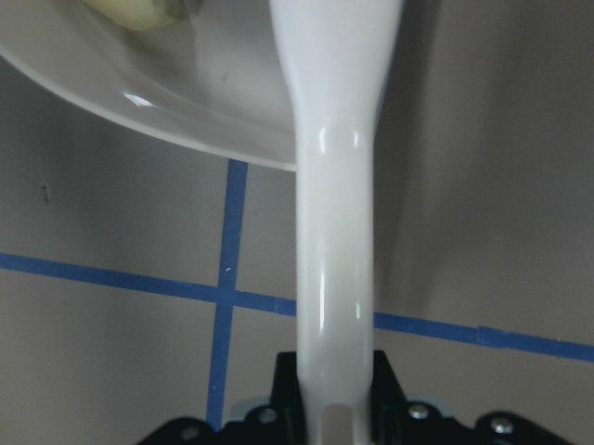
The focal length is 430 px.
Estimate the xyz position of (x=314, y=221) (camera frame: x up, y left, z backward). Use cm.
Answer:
(0.0, -0.3, -12.3)

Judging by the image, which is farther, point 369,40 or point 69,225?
point 69,225

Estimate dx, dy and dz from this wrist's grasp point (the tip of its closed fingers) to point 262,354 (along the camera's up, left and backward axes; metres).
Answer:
(-0.019, 0.034, -0.091)

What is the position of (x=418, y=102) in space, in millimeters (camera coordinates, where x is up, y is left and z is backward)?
(54, -54, -199)

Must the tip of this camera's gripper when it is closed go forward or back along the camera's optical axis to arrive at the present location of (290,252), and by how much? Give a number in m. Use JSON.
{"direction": "forward", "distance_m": 0.069}

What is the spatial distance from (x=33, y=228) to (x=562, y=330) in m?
0.295

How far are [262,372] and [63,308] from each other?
124mm

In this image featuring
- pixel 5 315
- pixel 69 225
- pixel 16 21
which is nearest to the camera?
pixel 16 21

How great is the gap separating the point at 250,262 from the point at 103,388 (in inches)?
5.22

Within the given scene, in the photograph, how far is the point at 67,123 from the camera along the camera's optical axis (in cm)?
22.0

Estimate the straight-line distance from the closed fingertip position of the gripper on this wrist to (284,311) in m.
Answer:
0.084

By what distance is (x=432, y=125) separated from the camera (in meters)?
0.201

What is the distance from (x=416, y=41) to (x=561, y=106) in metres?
0.073

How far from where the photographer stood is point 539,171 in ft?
0.667

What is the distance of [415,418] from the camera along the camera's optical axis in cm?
11.1

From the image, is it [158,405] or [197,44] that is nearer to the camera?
[197,44]

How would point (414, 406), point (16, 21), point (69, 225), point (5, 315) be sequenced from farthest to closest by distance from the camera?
1. point (5, 315)
2. point (69, 225)
3. point (16, 21)
4. point (414, 406)

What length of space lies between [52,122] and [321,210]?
6.80 inches

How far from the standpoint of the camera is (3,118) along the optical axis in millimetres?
223

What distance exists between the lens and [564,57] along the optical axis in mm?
187

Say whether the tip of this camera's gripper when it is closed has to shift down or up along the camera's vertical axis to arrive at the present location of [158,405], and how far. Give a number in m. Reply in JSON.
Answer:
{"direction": "down", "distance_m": 0.057}

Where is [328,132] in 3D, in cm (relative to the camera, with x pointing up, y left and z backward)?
(2.5, -0.7, -12.1)

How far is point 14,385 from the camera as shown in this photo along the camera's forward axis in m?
0.276

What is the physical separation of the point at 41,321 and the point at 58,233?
6.1 cm

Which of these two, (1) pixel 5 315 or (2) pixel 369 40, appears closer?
(2) pixel 369 40

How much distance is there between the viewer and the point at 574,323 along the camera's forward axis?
0.738 ft

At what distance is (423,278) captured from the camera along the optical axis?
22.6cm
